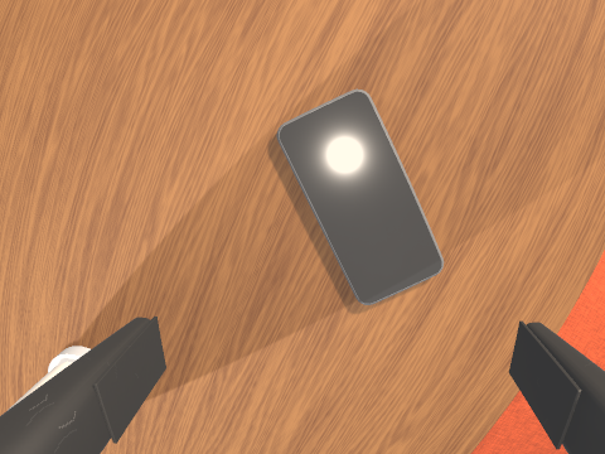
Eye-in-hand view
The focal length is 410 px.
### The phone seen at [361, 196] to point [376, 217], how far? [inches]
0.7 in

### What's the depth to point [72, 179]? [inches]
12.3 in

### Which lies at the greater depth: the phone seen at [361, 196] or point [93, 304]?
point [93, 304]

